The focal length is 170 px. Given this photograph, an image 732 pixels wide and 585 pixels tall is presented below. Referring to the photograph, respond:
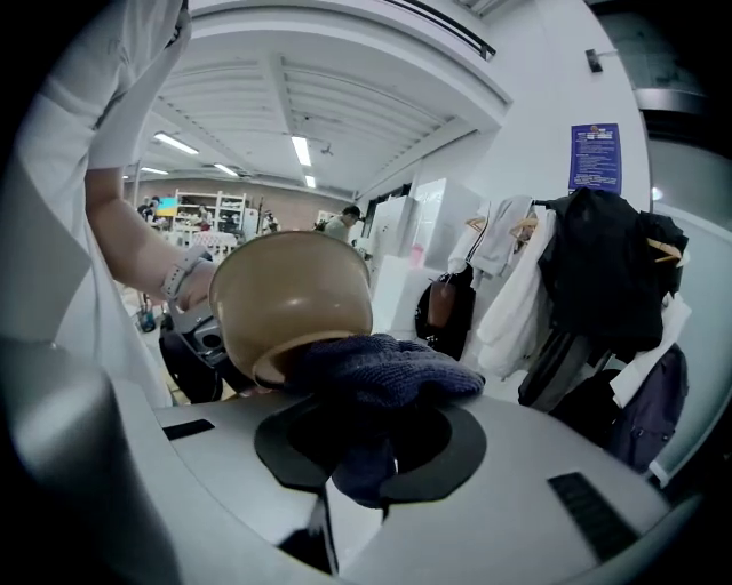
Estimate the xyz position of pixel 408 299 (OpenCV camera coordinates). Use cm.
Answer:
(24.6, 5.8, 118.9)

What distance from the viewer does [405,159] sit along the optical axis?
233.5 cm

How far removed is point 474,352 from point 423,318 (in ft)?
1.386

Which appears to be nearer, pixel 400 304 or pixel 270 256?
pixel 270 256

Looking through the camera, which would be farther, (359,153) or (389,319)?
(359,153)

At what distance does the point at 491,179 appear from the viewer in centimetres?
102.1

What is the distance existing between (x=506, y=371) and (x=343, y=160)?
155.93 inches

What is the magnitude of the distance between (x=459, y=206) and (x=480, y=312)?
766 mm

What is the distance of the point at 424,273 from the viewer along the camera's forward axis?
114.5 cm

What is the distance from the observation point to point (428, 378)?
0.074m

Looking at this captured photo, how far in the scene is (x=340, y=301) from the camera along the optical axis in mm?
88

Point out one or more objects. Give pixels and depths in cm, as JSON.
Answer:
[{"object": "cloth", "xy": [378, 371], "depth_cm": 7.4}]

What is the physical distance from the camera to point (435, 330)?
1040 millimetres

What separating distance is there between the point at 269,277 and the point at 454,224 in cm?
134.0

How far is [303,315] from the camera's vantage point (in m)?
0.077

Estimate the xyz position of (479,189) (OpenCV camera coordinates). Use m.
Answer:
(0.845, -0.818, 1.132)

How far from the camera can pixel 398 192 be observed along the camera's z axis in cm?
321.9

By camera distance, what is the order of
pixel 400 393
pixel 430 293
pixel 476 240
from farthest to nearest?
pixel 430 293 → pixel 476 240 → pixel 400 393
